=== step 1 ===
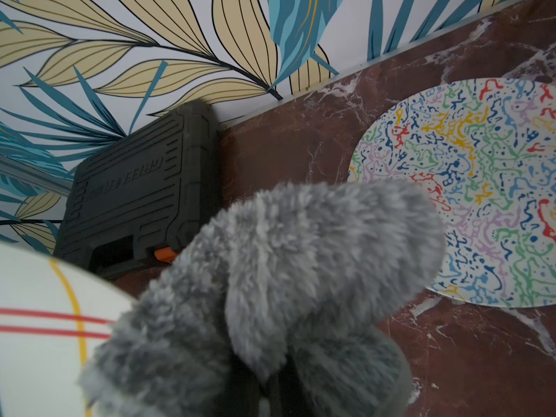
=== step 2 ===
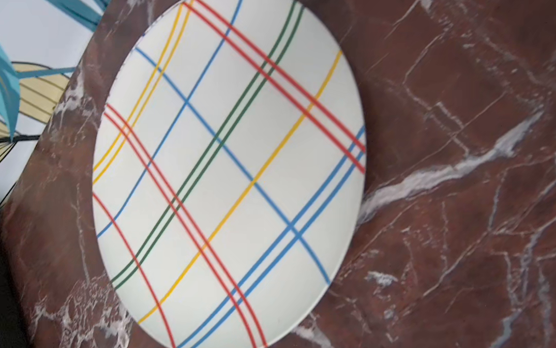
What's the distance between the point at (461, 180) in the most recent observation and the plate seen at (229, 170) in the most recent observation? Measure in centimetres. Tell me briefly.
Estimated: 14.4 centimeters.
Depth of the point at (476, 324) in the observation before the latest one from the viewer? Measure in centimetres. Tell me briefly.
About 24.4 centimeters from the camera.
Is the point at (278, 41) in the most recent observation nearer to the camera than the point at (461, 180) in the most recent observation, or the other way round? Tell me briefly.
Looks like the point at (461, 180) in the most recent observation.
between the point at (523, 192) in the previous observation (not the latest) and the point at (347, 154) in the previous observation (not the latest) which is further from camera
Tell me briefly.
The point at (347, 154) in the previous observation (not the latest) is further away.
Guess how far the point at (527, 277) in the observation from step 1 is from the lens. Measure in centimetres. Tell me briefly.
Depth: 23.8 centimeters.
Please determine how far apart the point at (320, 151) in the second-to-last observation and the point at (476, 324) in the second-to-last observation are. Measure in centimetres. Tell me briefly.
I'd say 26.2 centimeters.
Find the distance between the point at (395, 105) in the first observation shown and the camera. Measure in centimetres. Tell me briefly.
Around 33.9 centimeters.
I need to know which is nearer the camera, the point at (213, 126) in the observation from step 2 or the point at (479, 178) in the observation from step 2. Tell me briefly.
The point at (479, 178) in the observation from step 2 is nearer.
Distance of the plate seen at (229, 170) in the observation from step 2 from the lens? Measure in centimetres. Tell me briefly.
About 25.9 centimeters from the camera.
